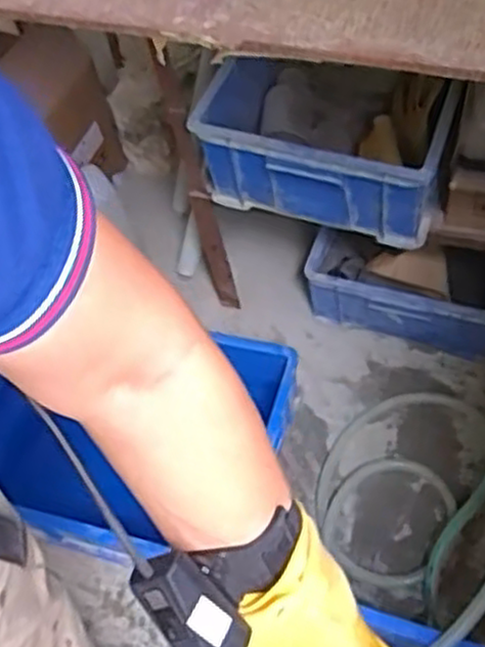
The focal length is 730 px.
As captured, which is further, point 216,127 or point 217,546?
point 216,127

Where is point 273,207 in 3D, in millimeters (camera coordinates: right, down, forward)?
(50, -180, 1099)

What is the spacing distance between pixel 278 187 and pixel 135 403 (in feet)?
2.32

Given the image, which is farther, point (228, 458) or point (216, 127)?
point (216, 127)

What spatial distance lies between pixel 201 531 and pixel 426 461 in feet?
2.95

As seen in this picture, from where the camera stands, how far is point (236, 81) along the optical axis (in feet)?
3.60

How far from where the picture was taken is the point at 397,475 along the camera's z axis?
1.25 m

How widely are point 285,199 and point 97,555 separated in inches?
25.20

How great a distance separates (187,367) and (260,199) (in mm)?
739

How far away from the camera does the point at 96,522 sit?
3.673 ft

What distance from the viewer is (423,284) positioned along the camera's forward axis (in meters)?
1.30

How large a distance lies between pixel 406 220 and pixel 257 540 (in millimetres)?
673

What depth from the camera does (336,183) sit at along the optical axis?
0.98 meters

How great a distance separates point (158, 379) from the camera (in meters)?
0.38

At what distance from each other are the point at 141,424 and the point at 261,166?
67.9 centimetres

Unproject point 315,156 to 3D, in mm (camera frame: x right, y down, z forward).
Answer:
(99, -226, 949)

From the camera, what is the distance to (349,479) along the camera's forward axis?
1263 millimetres

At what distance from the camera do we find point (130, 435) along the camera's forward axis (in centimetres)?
39.9

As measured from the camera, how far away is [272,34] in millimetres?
619

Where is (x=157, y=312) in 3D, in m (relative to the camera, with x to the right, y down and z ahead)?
(-0.040, -0.008, 0.366)
